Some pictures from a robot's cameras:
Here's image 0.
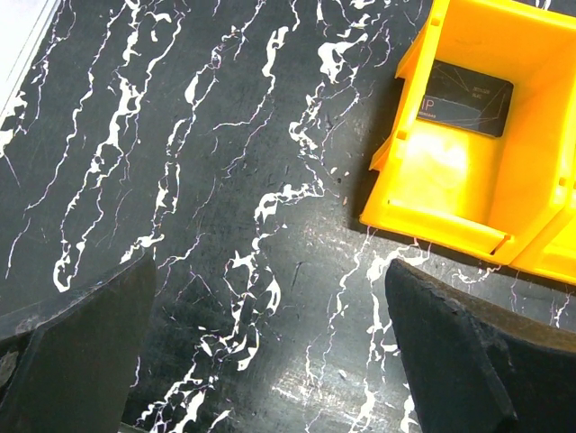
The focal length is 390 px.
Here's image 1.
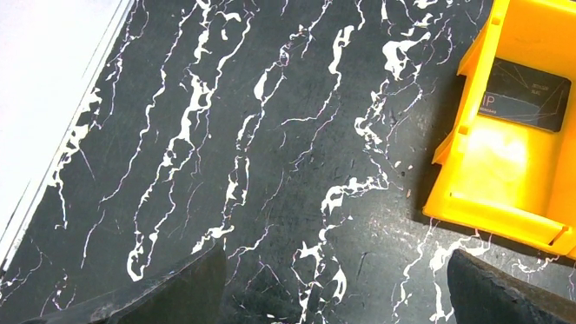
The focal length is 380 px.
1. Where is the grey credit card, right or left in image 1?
Right.
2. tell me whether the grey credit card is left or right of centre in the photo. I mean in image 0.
Right.
